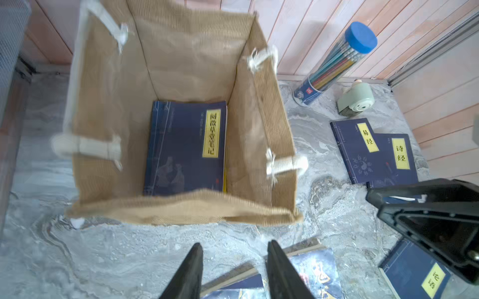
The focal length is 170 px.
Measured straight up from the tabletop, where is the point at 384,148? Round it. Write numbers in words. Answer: Three centimetres.
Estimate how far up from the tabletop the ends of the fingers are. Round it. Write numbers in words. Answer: Twenty-seven centimetres.
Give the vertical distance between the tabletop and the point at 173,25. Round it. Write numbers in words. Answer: Twenty-one centimetres.
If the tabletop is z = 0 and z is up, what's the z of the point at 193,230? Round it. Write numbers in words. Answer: Zero centimetres.
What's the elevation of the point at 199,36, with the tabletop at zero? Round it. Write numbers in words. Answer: Twenty centimetres.
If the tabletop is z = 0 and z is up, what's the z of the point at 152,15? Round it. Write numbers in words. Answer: Twenty-one centimetres.
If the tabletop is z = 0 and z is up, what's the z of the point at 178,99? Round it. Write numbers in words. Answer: Five centimetres.
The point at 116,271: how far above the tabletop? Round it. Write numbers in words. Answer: Zero centimetres.
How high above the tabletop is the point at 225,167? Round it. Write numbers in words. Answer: Six centimetres.
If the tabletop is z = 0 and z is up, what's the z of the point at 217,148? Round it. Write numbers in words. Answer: Seven centimetres.
